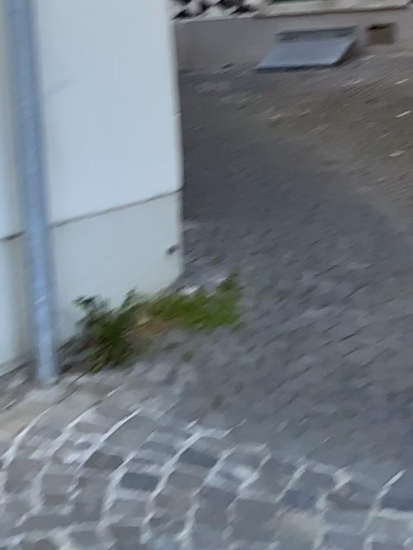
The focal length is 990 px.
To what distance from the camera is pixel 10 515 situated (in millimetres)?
2316

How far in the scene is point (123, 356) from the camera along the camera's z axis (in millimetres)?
3237

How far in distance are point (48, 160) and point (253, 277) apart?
1.11 metres

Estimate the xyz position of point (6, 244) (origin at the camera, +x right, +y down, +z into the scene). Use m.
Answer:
(-0.62, -0.09, 3.03)

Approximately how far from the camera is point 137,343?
3.31 metres

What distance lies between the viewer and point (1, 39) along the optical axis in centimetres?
288

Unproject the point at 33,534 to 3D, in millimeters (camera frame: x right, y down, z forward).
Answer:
(-386, 580, 2243)

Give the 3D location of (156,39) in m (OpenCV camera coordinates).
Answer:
(-0.18, -0.83, 3.48)

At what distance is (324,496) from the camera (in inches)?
96.7

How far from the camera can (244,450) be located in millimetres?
2678

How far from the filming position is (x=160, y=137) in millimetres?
3513

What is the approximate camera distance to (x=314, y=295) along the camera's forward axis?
3729 millimetres

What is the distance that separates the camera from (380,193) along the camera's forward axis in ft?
15.8
